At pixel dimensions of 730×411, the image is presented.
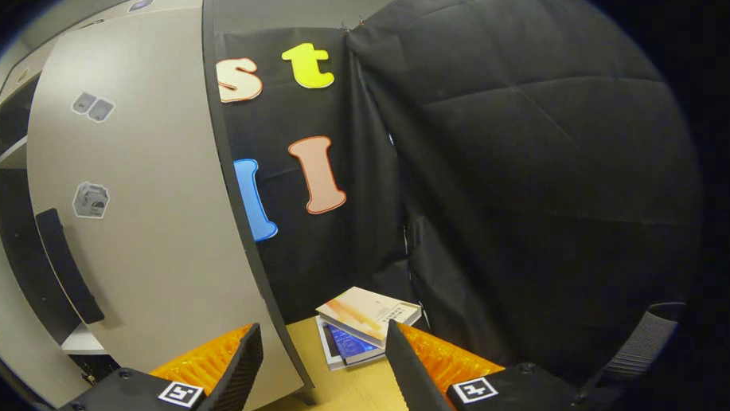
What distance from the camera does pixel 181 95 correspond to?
0.744ft

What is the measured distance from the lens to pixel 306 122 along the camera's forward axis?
0.899 metres

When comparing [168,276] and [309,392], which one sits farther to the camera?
[309,392]

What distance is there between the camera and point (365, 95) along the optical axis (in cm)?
102.0

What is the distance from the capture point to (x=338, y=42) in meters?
0.985

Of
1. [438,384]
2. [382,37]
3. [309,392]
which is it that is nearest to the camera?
[438,384]

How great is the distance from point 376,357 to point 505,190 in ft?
2.064

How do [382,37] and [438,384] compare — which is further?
[382,37]

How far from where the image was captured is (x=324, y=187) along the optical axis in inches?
36.95

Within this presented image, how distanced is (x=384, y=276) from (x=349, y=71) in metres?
1.048

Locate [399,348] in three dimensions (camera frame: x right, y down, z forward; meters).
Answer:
(0.022, 0.085, 0.116)

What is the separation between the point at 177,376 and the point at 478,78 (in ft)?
2.823

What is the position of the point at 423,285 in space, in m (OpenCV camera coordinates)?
(0.260, 0.381, 1.026)

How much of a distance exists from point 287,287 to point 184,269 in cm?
65.1

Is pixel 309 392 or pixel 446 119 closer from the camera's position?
pixel 309 392

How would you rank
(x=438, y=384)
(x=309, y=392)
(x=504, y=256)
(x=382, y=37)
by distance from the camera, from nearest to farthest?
(x=438, y=384) → (x=309, y=392) → (x=504, y=256) → (x=382, y=37)

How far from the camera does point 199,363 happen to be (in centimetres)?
7.3

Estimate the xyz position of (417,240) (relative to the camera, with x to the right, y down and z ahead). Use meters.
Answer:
(0.225, 0.161, 1.050)

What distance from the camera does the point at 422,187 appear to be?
989 millimetres

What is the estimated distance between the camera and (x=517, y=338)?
2.229ft

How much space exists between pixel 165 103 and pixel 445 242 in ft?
3.262

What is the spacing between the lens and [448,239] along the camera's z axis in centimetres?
95.7

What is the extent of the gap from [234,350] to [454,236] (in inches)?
36.17
